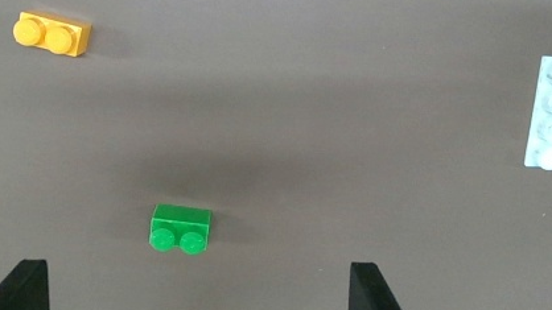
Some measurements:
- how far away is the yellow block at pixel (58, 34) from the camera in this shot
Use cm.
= 50.5
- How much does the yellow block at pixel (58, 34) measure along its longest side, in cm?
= 7.1
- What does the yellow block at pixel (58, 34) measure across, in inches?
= 1.3
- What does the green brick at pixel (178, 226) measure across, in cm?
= 6.1
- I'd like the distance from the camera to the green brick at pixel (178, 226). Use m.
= 0.552
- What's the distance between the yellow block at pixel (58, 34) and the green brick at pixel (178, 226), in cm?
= 23.7
